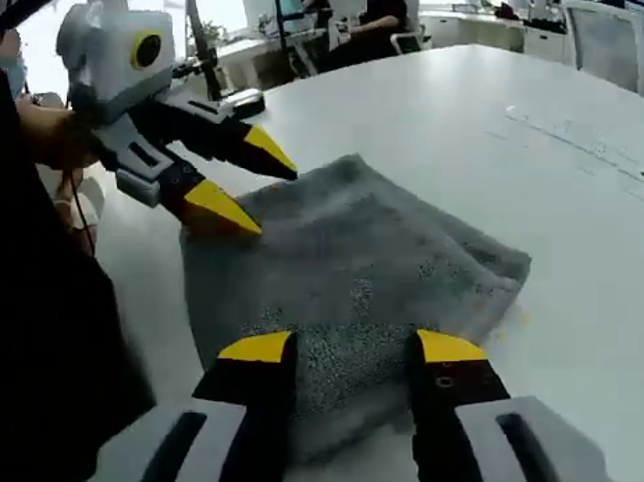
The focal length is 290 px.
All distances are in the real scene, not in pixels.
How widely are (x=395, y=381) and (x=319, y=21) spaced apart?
262.2 cm

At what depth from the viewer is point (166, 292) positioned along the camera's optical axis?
0.22 metres

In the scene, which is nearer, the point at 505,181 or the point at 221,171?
the point at 505,181

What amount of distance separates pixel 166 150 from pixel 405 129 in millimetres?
290

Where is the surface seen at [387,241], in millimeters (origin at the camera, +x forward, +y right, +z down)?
(165, 37, 0)

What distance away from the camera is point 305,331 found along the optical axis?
132mm

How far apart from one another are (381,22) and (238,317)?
86.09 inches

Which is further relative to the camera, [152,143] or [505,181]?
[505,181]

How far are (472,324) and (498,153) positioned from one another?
0.24 m

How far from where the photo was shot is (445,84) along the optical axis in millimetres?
465

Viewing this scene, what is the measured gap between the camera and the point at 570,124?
0.30 metres

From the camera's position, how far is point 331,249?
168mm

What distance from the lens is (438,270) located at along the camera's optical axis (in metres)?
0.14

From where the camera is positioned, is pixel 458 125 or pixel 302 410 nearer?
pixel 302 410

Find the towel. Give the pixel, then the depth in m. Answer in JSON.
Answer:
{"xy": [342, 256], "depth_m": 0.162}

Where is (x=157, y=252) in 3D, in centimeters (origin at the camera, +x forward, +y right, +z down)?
(25.9, -16.2, 1.6)

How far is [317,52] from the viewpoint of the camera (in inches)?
77.28

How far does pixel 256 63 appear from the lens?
2279 mm
